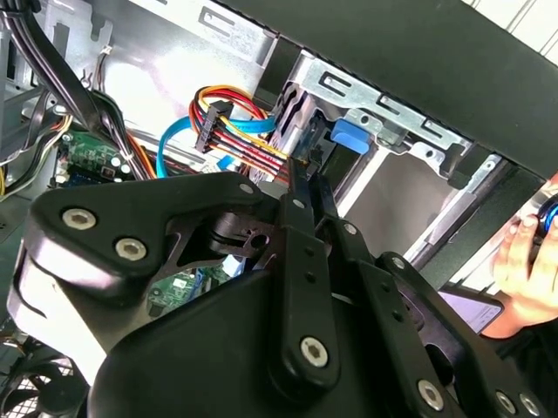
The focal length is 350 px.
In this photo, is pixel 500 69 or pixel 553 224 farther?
pixel 553 224

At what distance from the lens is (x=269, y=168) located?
16.4cm

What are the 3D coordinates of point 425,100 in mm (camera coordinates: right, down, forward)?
(55, -39, 128)

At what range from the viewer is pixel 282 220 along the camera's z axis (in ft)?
0.365

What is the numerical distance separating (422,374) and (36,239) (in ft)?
0.276

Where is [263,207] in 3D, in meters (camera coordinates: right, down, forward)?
(-0.005, 0.001, 0.121)

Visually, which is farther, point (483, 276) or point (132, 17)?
point (483, 276)

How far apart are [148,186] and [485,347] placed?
10.4cm

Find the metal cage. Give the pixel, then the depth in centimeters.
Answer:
(384, 131), 15.3 centimeters

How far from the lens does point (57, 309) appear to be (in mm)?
72

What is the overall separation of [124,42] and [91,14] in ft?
0.212

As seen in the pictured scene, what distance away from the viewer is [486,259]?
406 millimetres

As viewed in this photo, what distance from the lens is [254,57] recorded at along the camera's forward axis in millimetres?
122

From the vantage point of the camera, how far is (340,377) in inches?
2.86

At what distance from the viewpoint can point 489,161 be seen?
0.149m

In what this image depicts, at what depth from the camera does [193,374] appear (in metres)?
0.060

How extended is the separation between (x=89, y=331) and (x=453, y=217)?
0.155 metres

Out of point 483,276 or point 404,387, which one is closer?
point 404,387
